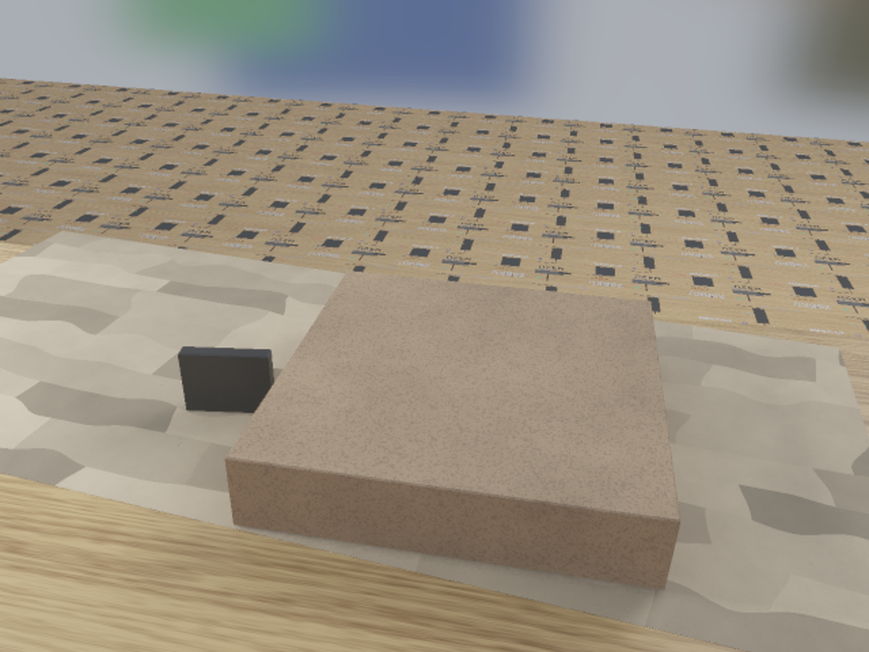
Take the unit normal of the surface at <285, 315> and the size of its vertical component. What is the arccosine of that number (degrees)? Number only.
0
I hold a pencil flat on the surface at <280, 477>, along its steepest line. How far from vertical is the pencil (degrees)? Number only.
0
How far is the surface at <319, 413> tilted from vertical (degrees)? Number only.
90
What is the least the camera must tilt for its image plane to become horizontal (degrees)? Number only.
61
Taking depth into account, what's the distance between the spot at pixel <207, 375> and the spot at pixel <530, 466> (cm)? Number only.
21.2
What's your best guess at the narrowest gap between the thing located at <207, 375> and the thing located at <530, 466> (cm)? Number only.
1.4
